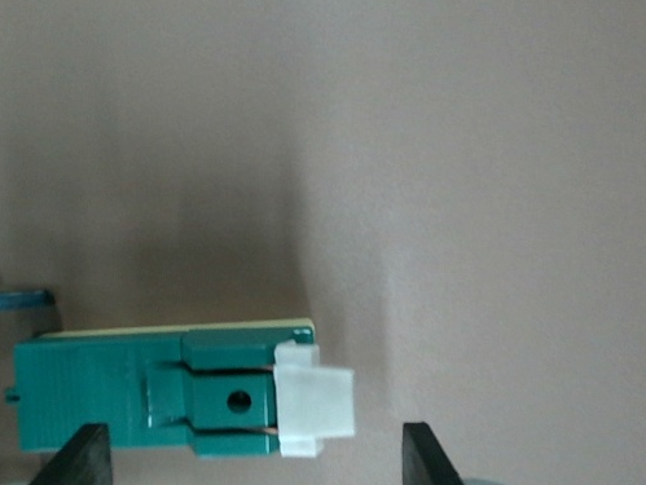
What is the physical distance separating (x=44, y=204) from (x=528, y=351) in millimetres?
229

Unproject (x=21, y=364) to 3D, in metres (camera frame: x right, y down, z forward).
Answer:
(-0.118, 0.048, 0.186)

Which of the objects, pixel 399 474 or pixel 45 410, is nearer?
pixel 45 410

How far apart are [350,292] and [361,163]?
0.06 metres

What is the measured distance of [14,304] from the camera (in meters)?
0.20

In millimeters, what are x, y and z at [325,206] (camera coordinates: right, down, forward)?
(1, -16, 226)

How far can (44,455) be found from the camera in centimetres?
21.3

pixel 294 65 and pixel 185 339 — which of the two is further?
pixel 294 65

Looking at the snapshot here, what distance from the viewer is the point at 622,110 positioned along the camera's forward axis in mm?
239

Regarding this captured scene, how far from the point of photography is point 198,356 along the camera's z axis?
0.17m

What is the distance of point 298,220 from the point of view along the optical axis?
22.5cm

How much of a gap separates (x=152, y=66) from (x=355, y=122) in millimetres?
94

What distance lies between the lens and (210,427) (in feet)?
0.58

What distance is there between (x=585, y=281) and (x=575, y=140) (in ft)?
0.21

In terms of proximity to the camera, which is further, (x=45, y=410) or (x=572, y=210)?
(x=572, y=210)

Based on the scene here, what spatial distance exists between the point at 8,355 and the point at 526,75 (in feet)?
0.87

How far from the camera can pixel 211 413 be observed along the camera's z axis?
0.17 metres

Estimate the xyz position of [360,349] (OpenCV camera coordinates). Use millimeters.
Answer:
(17, 49, 227)

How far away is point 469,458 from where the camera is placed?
0.756 feet

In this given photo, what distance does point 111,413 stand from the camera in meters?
0.19

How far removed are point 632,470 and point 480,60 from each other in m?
0.20
